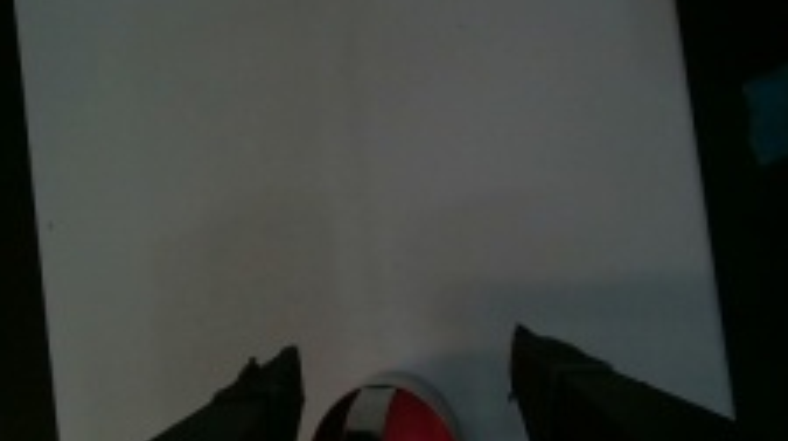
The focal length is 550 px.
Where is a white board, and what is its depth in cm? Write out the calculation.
Location: (316, 103)
Opposite edges: (47, 294), (706, 227)
Apparent size = √((706 − 47)² + (294 − 227)²) = 662 px
Actual size ≈ 24.3 cm
Distance = focal length × actual size ÷ apparent size = 550 × 24.3 ÷ 662 = 20.2 cm
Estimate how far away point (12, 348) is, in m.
0.22
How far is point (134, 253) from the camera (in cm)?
21.2
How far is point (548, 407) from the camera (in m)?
0.12
